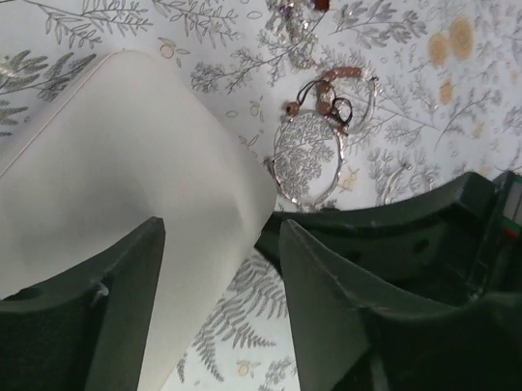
Which side edge of the image is the beige jewelry box near (126, 151) not close to, right or left? Format: JSON
=> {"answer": "right"}
Does moving the beige jewelry box near (126, 151) to the image centre require decreasing its x-coordinate? Format: JSON
=> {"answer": "no"}
